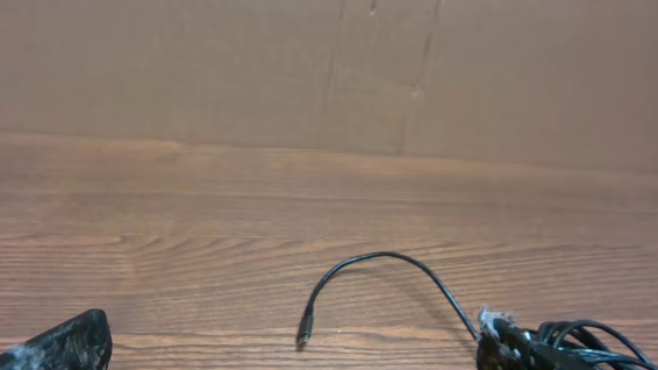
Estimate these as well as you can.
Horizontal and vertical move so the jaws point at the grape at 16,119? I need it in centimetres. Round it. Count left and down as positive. Grape not visible.
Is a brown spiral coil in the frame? No.
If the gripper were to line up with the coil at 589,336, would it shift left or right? right
